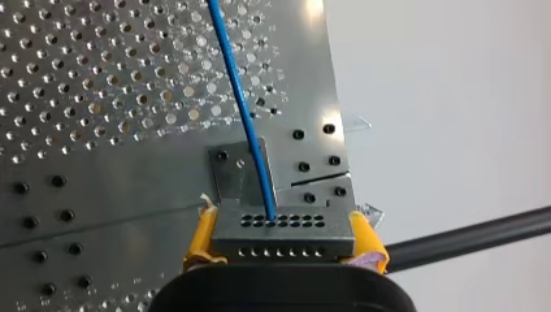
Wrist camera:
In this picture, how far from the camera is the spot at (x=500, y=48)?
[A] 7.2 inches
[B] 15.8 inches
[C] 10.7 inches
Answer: B
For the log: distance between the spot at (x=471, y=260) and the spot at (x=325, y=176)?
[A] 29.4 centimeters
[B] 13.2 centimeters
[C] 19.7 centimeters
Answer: C
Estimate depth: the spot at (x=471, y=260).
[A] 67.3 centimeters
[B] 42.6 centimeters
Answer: B
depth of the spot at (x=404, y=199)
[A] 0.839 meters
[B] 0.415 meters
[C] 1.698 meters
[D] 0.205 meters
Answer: B
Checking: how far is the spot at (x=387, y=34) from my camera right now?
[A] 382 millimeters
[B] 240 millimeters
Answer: A
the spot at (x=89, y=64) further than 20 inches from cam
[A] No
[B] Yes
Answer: A
